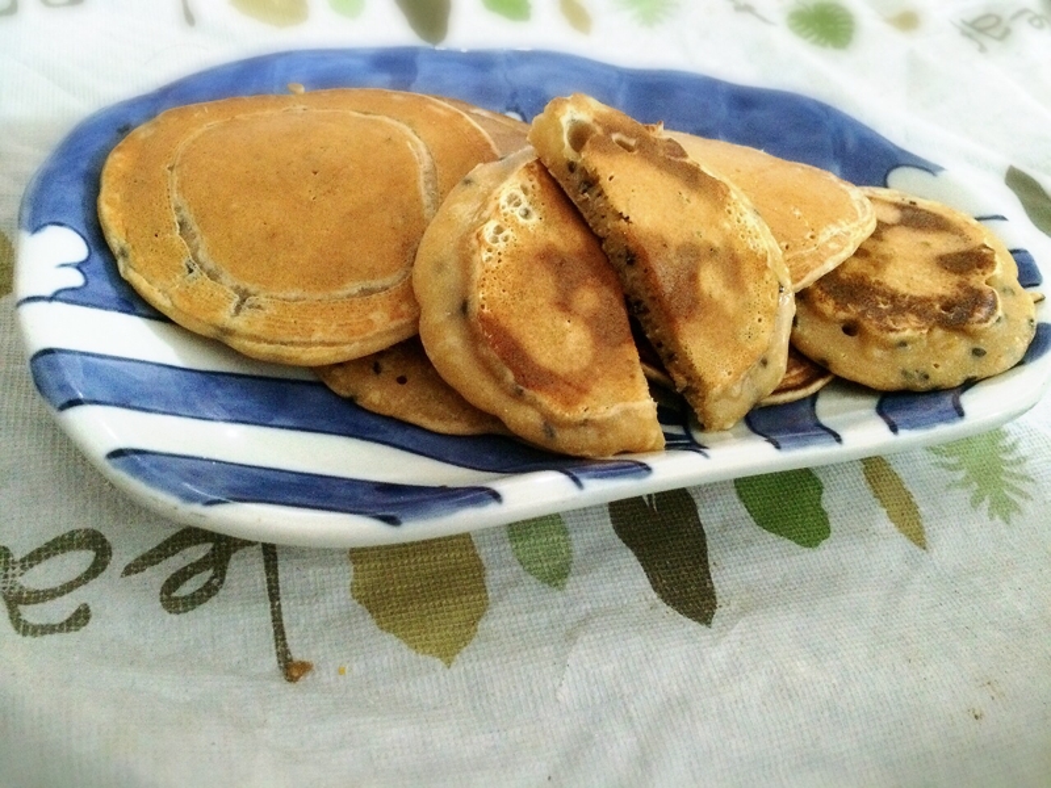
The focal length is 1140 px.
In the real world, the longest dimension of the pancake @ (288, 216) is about 10.8 cm.
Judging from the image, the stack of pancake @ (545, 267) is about 26.0 cm long.
